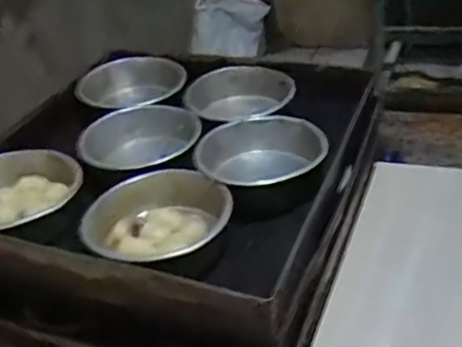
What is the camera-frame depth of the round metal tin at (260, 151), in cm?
72.2
